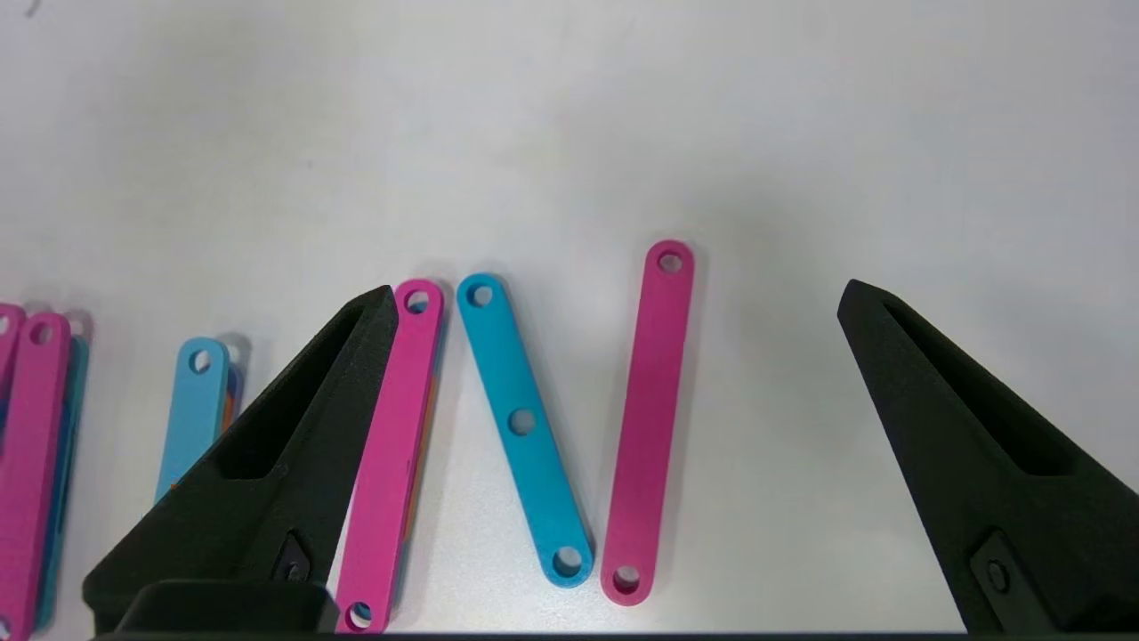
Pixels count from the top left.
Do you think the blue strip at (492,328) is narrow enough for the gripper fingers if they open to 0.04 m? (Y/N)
Y
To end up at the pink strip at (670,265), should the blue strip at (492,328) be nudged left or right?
right
